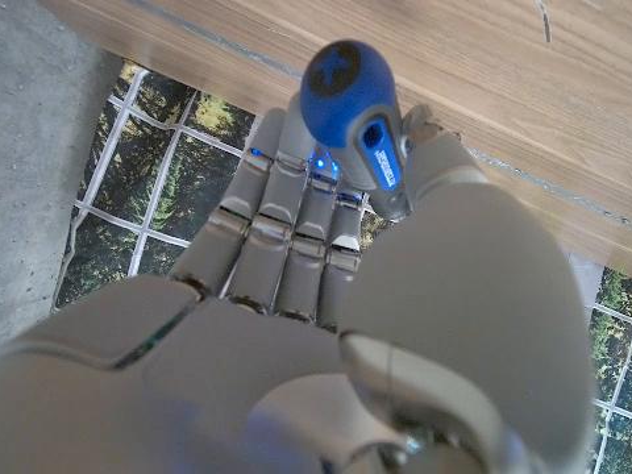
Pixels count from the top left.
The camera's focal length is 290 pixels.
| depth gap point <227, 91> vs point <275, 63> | 18.1 cm |
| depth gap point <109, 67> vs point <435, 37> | 39.5 cm |
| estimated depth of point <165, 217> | 60.8 cm |
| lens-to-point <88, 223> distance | 60.9 cm |
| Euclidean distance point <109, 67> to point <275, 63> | 44.4 cm |
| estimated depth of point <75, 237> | 61.2 cm |
